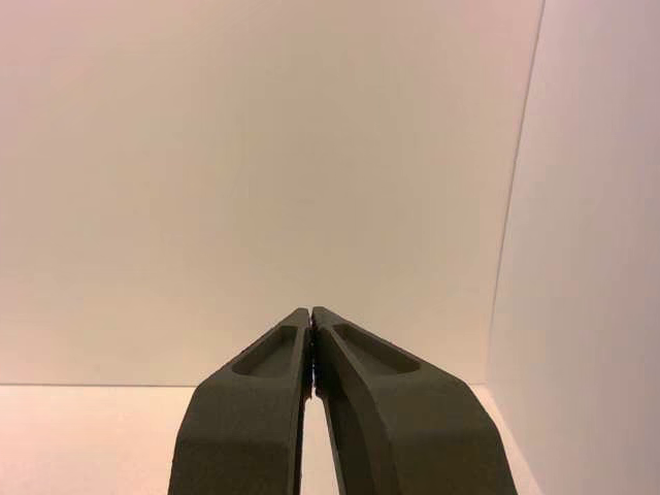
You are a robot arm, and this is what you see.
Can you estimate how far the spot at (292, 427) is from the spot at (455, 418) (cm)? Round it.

3

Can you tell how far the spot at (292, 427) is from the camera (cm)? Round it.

7

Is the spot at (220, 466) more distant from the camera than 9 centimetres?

Nope

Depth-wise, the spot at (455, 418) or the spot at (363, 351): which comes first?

spot at (455, 418)

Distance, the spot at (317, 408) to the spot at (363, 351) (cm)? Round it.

57

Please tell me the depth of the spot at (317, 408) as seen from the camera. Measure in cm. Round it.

64

